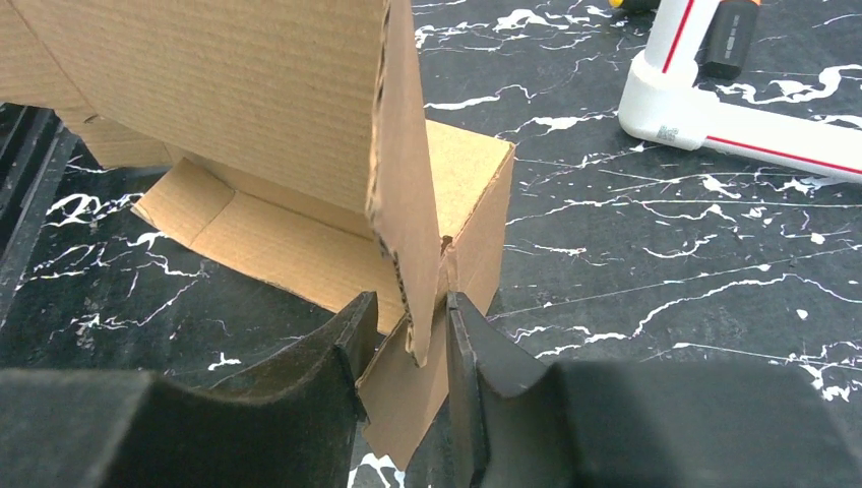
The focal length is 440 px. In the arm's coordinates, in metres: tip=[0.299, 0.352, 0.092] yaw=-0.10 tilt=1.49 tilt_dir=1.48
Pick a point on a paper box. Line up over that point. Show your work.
Paper box: pixel (258, 94)
Where the gripper would land: (425, 375)
Gap right in the picture ≈ -0.037 m
Gap up in the picture ≈ 0.034 m
Picture right, in the arm's axes = (cos(yaw), sin(yaw)) = (cos(-0.10), sin(-0.10)) = (0.995, -0.100)
Picture up, in the arm's axes = (-sin(yaw), cos(yaw)) = (0.100, 0.995)
Move = gap right × picture right + gap up × picture up = -0.037 × (0.995, -0.100) + 0.034 × (0.100, 0.995) = (-0.033, 0.038) m
Goal = tip + move = (0.299, 0.352) + (-0.033, 0.038) = (0.266, 0.390) m
Length of the move = √((-0.033)² + 0.038²) = 0.050 m
Lined up before moving (within 0.02 m)? 0.050 ≥ 0.02, so no
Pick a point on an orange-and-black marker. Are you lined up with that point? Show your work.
Orange-and-black marker: pixel (734, 20)
Where the gripper would land: (425, 375)
Gap right in the picture ≈ 0.224 m
Gap up in the picture ≈ 0.235 m
Picture right, in the arm's axes = (cos(yaw), sin(yaw)) = (cos(-0.10), sin(-0.10)) = (0.995, -0.100)
Picture up, in the arm's axes = (-sin(yaw), cos(yaw)) = (0.100, 0.995)
Move = gap right × picture right + gap up × picture up = 0.224 × (0.995, -0.100) + 0.235 × (0.100, 0.995) = (0.246, 0.211) m
Goal = tip + move = (0.299, 0.352) + (0.246, 0.211) = (0.545, 0.563) m
Length of the move = √(0.246² + 0.211²) = 0.324 m
Lined up (within 0.02 m)? 0.324 ≥ 0.02, so no
